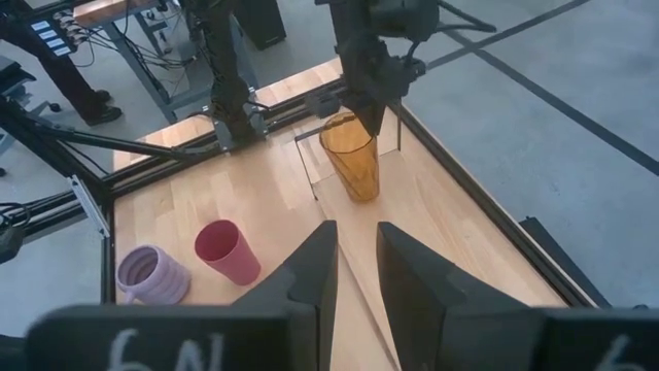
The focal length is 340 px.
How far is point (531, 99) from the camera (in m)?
1.86
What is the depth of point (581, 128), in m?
1.68
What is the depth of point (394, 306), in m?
0.09
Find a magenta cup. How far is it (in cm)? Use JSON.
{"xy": [234, 251], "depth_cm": 52.3}
